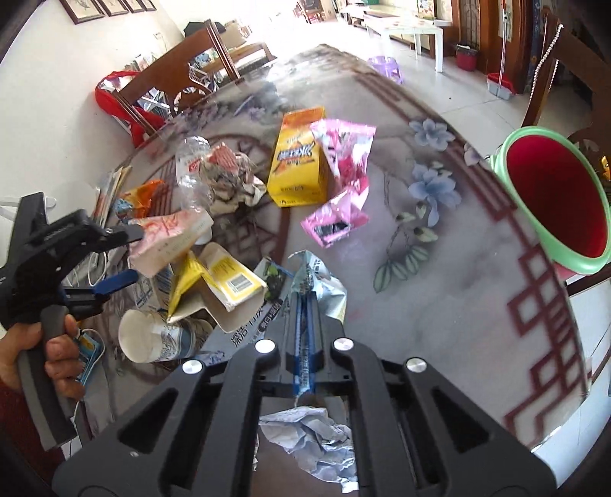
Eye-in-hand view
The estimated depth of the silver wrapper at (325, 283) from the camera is 5.2 in.
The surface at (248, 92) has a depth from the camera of 17.5 in.
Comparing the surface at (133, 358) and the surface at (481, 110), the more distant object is the surface at (481, 110).
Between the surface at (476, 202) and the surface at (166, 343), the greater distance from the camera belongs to the surface at (476, 202).
